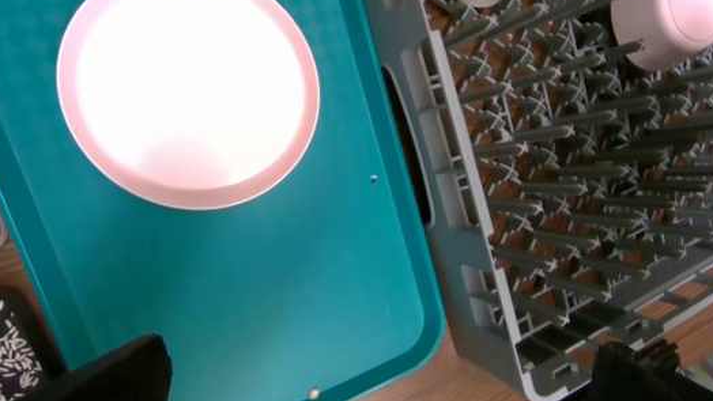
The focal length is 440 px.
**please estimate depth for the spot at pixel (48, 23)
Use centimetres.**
Roughly 33.0 cm.

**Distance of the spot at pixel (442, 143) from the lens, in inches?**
Roughly 14.3 in.

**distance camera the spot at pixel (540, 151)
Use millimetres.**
Roughly 445 mm.

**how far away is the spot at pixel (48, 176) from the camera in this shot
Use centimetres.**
Roughly 33.5 cm.

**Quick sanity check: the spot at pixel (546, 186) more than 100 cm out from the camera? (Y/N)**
N.

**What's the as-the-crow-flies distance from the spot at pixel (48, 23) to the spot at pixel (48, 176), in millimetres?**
Roughly 110 mm.

